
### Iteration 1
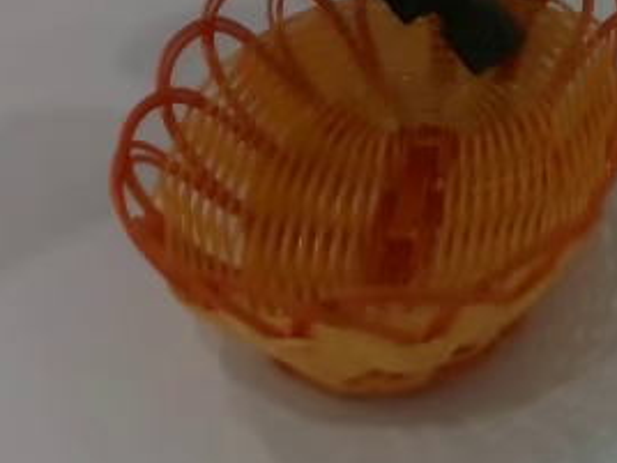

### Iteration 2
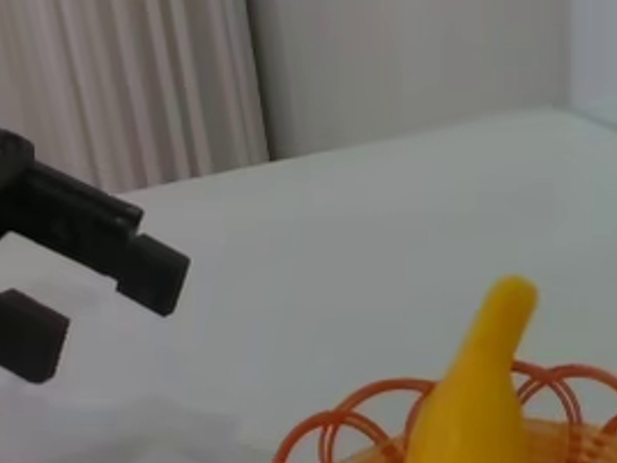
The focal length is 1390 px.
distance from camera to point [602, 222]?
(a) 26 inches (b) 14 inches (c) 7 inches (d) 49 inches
(a) 26 inches
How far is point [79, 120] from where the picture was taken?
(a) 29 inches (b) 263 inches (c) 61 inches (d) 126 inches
(c) 61 inches
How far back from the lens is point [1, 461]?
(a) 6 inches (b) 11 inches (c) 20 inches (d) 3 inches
(c) 20 inches
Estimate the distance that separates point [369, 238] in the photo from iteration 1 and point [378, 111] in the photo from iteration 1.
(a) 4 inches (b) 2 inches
(b) 2 inches
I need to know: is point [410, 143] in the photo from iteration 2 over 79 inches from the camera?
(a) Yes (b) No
(b) No
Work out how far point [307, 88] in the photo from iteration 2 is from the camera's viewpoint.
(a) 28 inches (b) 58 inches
(b) 58 inches
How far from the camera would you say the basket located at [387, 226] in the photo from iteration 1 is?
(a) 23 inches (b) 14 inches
(b) 14 inches
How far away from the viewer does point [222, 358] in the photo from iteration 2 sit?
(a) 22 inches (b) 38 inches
(a) 22 inches
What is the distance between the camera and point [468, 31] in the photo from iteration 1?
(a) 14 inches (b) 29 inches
(a) 14 inches
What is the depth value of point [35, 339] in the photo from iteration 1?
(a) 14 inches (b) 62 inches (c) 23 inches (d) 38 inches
(a) 14 inches
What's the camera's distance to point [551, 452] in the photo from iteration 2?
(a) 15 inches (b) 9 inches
(a) 15 inches
